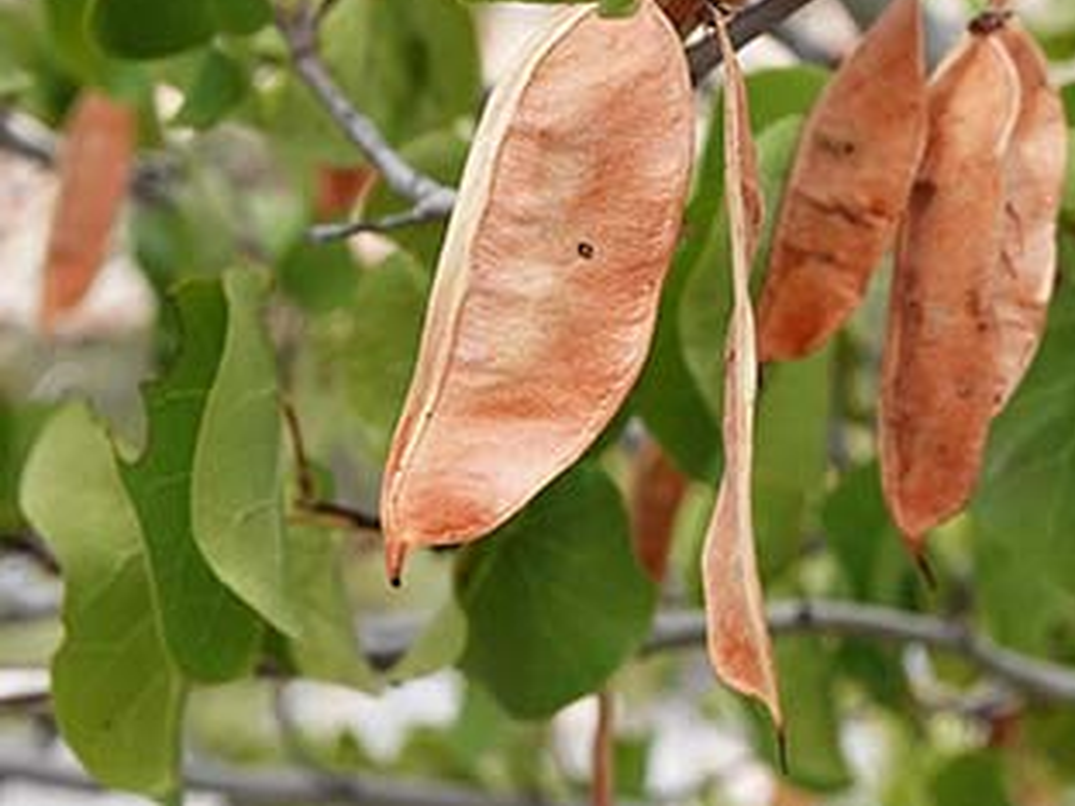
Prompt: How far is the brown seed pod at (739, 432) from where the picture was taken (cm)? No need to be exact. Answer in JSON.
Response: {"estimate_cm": 36}

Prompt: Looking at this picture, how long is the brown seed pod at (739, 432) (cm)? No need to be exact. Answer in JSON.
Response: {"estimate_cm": 7}

